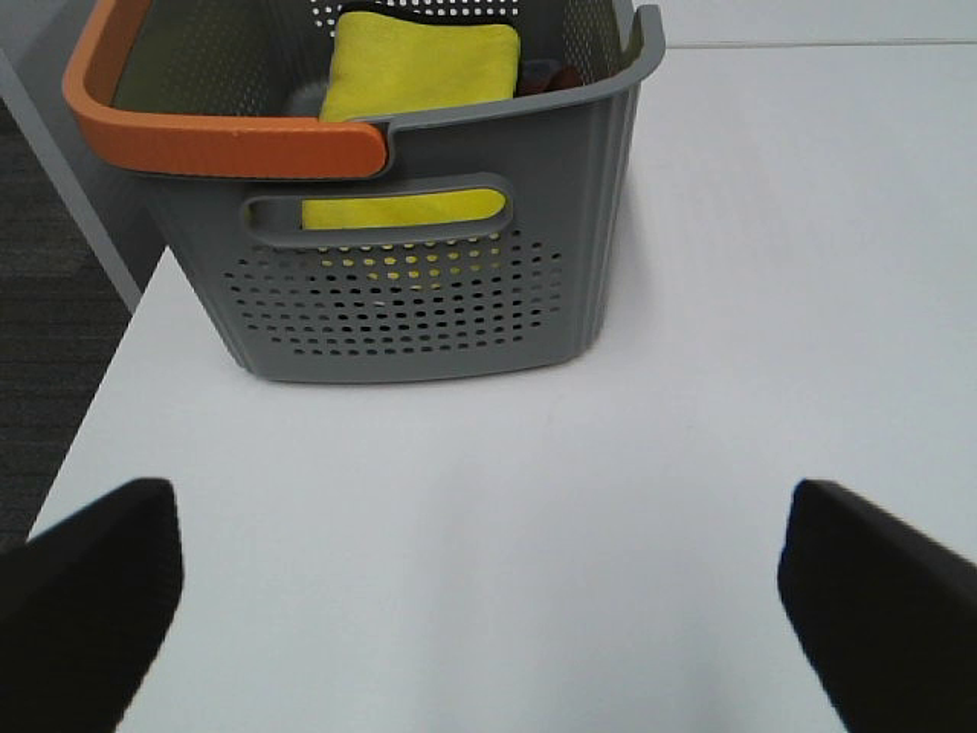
Quick one: fingertip distance to the grey perforated basket seen at x=444, y=292? Measure in millimeters. Tell me briefly.
The grey perforated basket seen at x=444, y=292 is located 255 millimetres from the end effector's fingertips.
